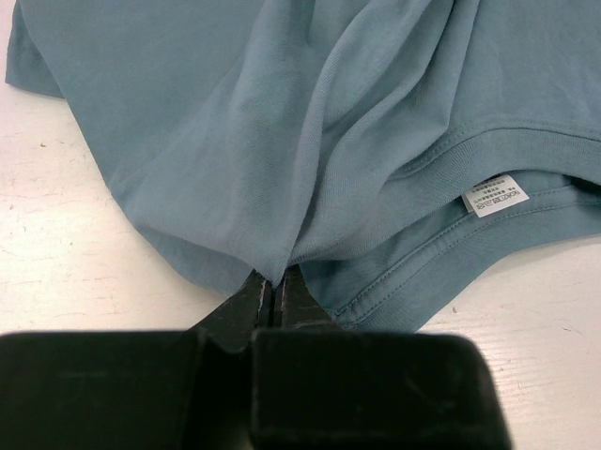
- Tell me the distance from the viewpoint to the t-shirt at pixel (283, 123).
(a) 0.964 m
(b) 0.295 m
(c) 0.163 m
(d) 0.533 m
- c
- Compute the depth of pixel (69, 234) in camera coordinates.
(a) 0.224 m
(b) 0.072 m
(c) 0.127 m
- a
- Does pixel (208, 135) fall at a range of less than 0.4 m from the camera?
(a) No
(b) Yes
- b
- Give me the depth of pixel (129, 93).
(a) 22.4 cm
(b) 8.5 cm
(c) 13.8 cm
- a
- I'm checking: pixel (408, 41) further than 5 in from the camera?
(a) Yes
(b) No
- a
